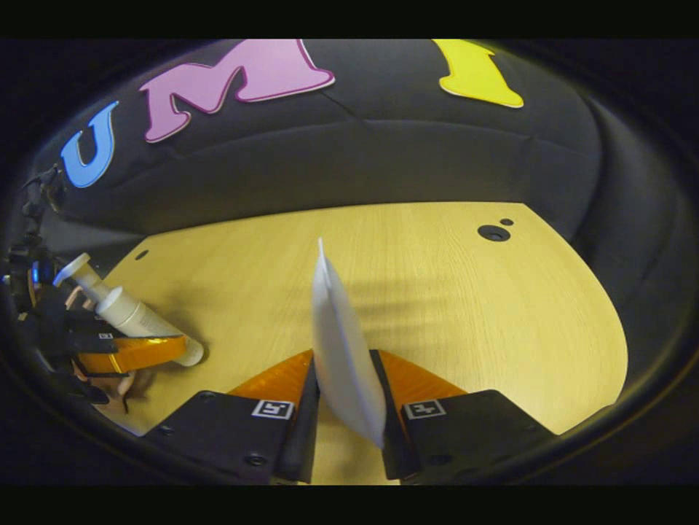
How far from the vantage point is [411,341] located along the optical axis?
18.2 cm

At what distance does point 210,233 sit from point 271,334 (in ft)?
1.205

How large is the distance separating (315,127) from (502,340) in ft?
1.331

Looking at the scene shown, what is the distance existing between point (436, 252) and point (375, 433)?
0.838ft

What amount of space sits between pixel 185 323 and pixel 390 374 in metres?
0.285

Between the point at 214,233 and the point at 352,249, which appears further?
the point at 214,233

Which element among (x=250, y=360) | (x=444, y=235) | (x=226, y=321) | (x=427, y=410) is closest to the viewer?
(x=427, y=410)

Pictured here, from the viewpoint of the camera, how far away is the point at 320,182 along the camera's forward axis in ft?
1.268

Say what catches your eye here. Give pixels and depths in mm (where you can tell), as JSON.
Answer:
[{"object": "wooden table", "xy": [460, 292], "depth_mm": 217}, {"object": "flat white tube", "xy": [344, 350]}, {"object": "white pump bottle", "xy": [126, 314]}]

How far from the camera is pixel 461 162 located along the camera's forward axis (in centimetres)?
31.5

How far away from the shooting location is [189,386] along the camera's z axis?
15.0 centimetres

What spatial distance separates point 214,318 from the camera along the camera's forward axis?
0.233 metres

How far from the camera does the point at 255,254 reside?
327mm

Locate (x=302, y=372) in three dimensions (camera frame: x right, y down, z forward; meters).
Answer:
(-0.026, 0.069, 0.105)

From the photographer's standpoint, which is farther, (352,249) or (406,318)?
(352,249)

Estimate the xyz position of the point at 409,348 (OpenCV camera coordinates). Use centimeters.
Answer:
(5.4, 8.5, 17.7)

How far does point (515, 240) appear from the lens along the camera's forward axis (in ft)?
0.903

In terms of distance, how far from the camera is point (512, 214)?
336mm
